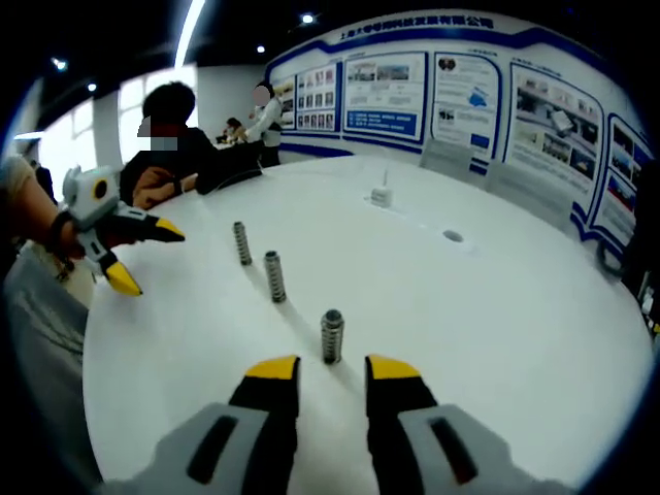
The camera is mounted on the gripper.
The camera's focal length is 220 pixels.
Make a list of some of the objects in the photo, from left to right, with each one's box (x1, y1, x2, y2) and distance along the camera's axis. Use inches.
metal spring: [233, 222, 253, 265], 9.5 in
metal spring: [264, 251, 287, 303], 7.5 in
blue white poster: [296, 64, 337, 132], 100.7 in
metal spring: [321, 309, 344, 364], 5.2 in
blue white poster: [343, 53, 426, 142], 74.1 in
small white device: [370, 170, 393, 208], 16.6 in
gray chair: [420, 138, 485, 187], 60.2 in

